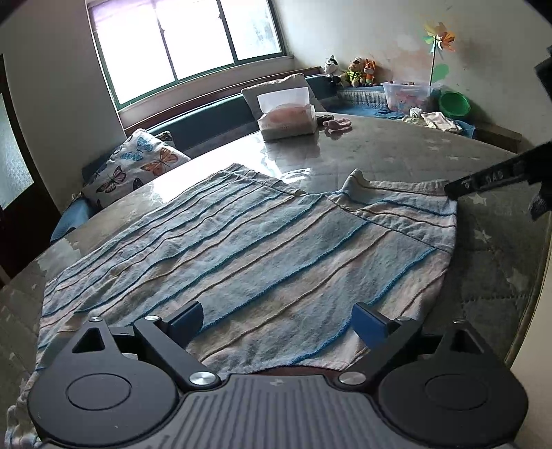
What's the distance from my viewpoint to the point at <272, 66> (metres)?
~2.469 metres
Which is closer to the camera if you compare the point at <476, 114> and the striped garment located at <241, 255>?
the striped garment located at <241, 255>
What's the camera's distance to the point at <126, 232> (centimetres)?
~36.8 centimetres
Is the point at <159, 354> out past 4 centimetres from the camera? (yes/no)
yes
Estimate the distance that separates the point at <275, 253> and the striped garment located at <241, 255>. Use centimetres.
~3.6 centimetres
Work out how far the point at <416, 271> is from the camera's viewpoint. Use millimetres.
~177 millimetres
